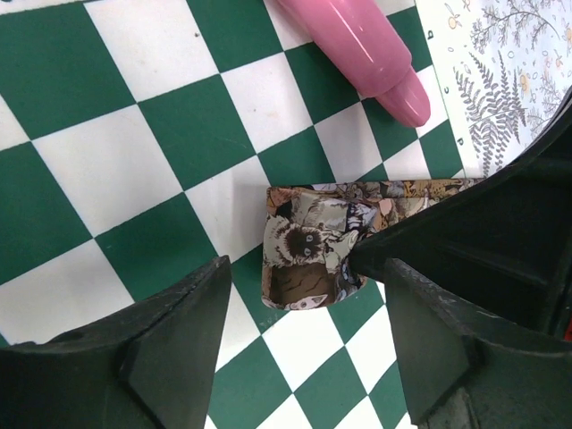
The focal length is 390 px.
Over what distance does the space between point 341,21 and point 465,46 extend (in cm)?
14.7

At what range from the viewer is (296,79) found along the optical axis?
186 mm

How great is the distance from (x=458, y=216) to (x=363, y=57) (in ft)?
0.29

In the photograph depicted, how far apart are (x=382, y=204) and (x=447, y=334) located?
0.13 meters

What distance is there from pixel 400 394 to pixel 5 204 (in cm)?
22.3

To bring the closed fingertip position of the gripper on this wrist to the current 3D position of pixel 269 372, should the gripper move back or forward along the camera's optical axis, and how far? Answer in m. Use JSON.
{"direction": "forward", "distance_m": 0.031}

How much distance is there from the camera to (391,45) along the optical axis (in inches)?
7.05

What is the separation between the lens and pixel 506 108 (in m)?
0.30

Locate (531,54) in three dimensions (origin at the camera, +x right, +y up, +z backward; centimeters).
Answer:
(21.6, 14.1, -32.2)

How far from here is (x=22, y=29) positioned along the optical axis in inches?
5.06

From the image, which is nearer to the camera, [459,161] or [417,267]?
[417,267]

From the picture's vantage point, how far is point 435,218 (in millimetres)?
146

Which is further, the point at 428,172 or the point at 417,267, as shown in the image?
the point at 428,172

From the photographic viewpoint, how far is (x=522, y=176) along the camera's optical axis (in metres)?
0.13

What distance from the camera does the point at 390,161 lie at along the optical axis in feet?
0.73

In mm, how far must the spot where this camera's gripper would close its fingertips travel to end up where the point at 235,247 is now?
37

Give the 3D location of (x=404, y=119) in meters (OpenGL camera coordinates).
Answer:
(0.065, 0.052, -0.207)

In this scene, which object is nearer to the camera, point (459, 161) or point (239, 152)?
point (239, 152)

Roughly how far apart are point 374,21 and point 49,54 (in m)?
0.13

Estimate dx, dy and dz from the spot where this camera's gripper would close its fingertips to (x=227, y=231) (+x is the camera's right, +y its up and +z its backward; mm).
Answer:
(-33, 13, -19)

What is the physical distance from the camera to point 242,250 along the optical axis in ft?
0.56

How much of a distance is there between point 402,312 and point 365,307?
103 mm

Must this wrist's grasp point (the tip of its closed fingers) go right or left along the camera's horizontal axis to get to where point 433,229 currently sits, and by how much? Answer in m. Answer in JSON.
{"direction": "right", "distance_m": 0.050}

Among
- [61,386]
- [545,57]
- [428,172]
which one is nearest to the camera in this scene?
[61,386]

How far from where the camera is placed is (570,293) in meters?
0.12

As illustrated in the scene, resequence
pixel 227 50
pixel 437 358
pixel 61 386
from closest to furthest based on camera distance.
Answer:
1. pixel 61 386
2. pixel 437 358
3. pixel 227 50

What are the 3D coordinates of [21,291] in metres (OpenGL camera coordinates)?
(-0.086, -0.025, -0.129)
